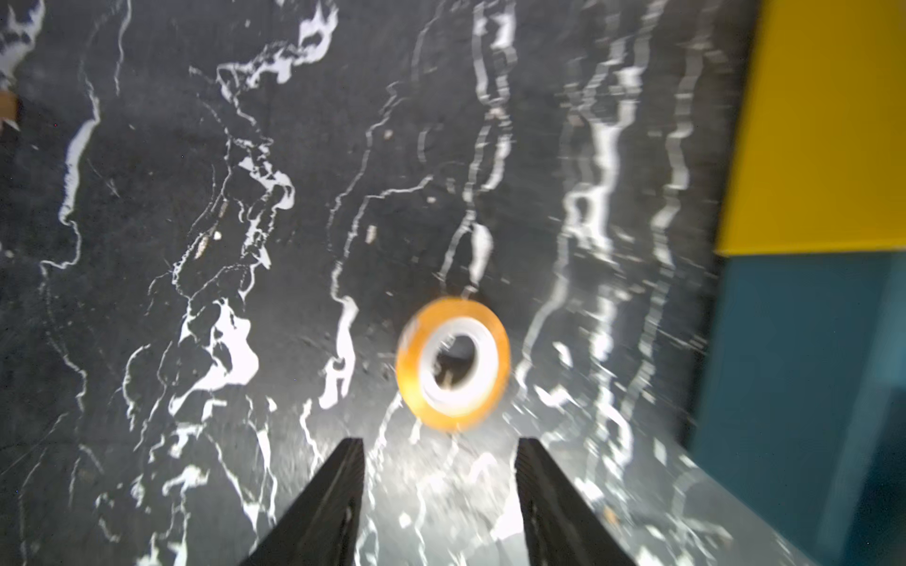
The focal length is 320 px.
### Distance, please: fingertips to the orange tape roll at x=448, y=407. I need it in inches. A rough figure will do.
2 inches

